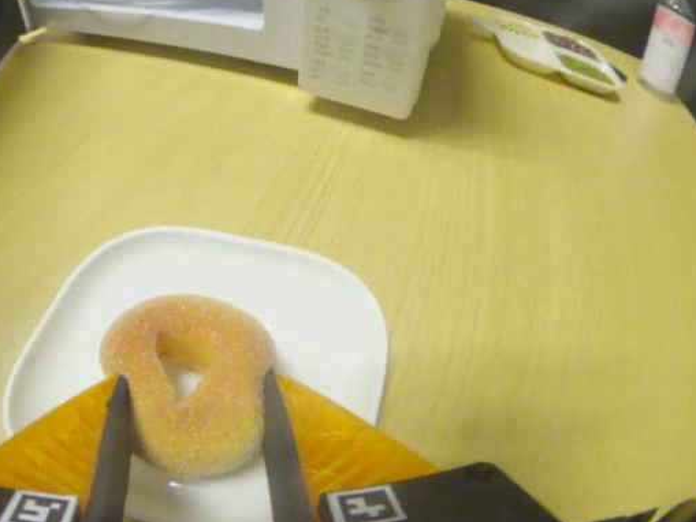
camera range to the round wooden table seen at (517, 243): 0.261 m
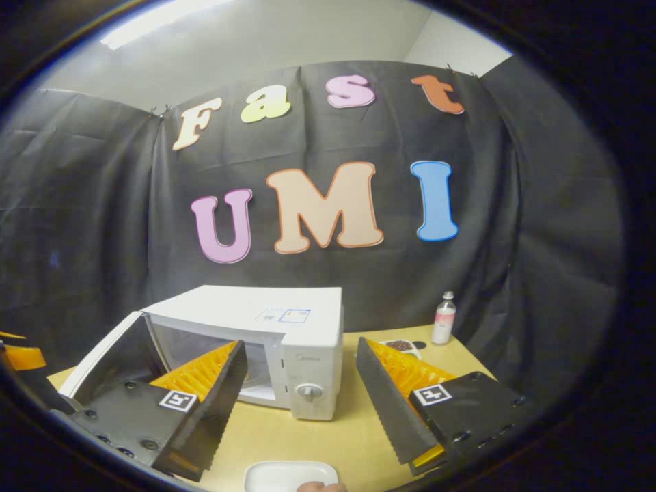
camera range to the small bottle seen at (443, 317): 0.581 m
